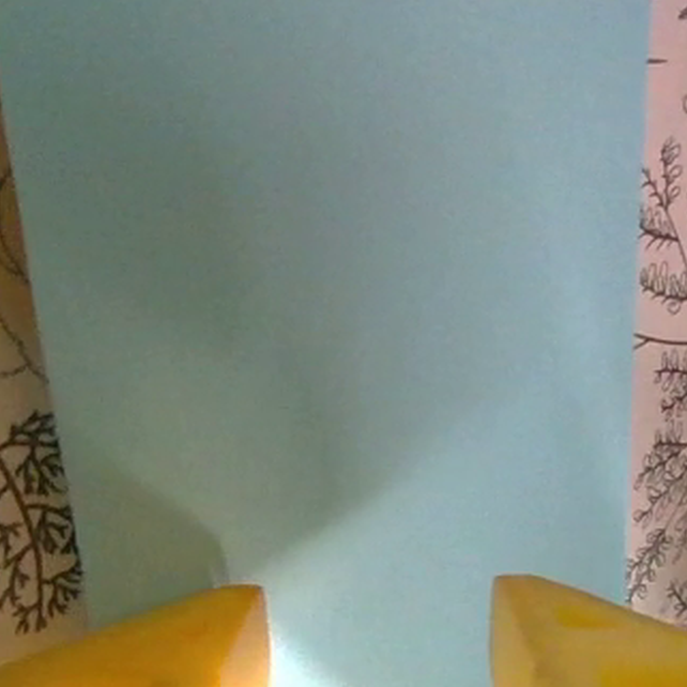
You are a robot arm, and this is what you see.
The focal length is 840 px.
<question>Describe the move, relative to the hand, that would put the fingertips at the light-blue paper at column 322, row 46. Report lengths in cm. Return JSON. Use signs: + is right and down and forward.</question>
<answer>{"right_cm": -0.7, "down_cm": -5.9, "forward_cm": 2.4}</answer>
